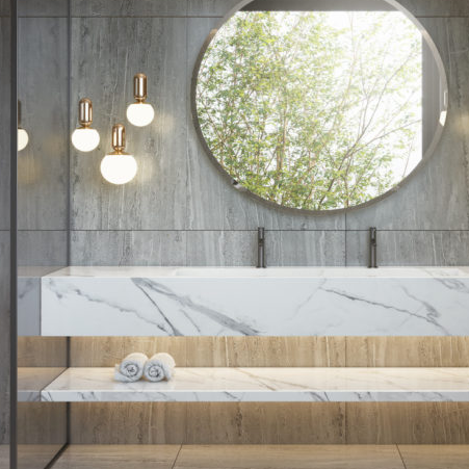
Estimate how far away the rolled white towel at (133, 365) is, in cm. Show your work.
Endpoints: (115, 367), (144, 367)
Real span ≈ 12.0 cm
Span in pixels = 144 - 115 = 29 px
Focal length ≈ 800 px
Distance from the camera = focal length * real span / span in pixels = 800 * 12.0 / 29 = 331.0 cm
